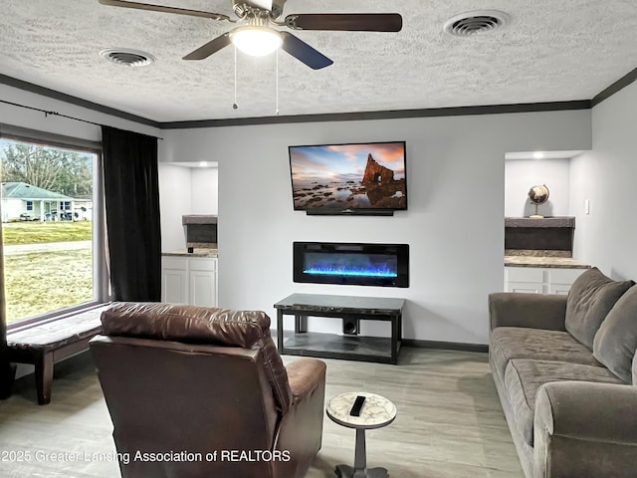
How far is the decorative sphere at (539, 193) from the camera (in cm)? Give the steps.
Opposite edges: (528, 194), (549, 194)
True size ≈ 23.6 cm
Size in the image = 549 - 528 = 21 px
Focal length ≈ 460 px
Distance from the camera = focal length * true size / size in the image = 460 * 23.6 / 21 = 517.0 cm
